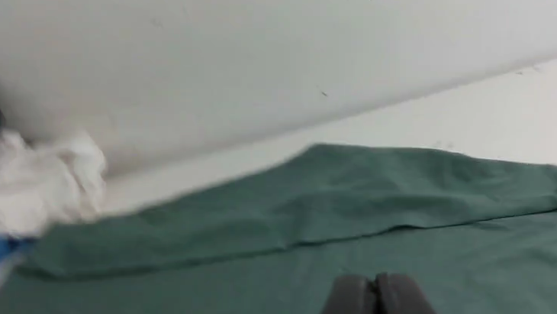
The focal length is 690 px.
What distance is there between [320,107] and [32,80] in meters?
0.352

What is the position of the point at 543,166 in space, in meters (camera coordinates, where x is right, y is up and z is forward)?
(0.226, -0.009, 0.573)

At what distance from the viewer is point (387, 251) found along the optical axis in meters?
0.558

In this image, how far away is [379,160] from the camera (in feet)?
2.128

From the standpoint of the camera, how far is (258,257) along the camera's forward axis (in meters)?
0.610

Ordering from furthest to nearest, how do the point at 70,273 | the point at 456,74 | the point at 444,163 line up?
the point at 456,74 > the point at 70,273 > the point at 444,163

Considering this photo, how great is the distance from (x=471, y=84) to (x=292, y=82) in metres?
0.212

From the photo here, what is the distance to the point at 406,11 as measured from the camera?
759mm

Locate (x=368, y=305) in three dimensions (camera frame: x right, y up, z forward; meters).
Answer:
(0.013, -0.022, 0.101)

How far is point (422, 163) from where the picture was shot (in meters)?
0.626

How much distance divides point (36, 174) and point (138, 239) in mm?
194

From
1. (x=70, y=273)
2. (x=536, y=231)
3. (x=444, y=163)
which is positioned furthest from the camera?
(x=70, y=273)

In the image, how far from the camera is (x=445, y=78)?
0.795 metres

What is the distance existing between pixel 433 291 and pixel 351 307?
42.1 centimetres

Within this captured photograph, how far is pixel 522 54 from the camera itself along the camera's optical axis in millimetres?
764

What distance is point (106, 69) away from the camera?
85.8 cm

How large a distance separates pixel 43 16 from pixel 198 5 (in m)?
0.183

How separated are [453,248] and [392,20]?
1.066ft

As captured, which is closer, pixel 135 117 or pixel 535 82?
pixel 535 82

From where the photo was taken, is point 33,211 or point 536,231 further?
point 33,211

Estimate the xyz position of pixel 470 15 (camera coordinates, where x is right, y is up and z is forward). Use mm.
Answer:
(212, 157, 749)

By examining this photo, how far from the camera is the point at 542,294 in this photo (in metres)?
0.462

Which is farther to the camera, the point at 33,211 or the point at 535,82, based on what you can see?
the point at 33,211
